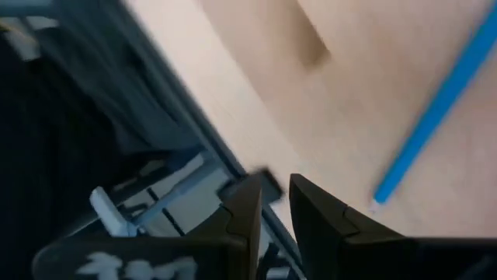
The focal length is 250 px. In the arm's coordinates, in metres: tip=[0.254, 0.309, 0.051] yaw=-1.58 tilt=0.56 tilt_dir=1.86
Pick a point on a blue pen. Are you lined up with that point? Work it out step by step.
Blue pen: pixel (477, 50)
Going straight down, the gripper lands at: (313, 135)
Offset right in the picture ≈ 0.059 m
Offset up in the picture ≈ 0.054 m
Picture right, in the arm's axes = (cos(yaw), sin(yaw)) = (cos(-1.58), sin(-1.58)) = (-0.009, -1.000)
Picture up, in the arm's axes = (-sin(yaw), cos(yaw)) = (1.000, -0.009)
Move = offset right × picture right + offset up × picture up = 0.059 × (-0.009, -1.000) + 0.054 × (1.000, -0.009) = (0.053, -0.059) m
Target = tip + move = (0.254, 0.309) + (0.053, -0.059) = (0.307, 0.250) m
Distance to move = √(0.053² + (-0.059)²) = 0.079 m
Lined up (within 0.02 m)? 0.079 ≥ 0.02, so no
